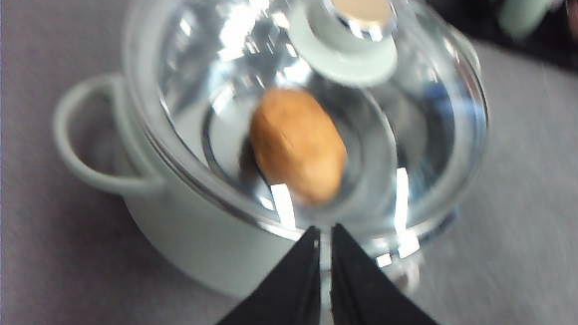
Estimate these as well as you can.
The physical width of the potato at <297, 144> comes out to 6 cm.
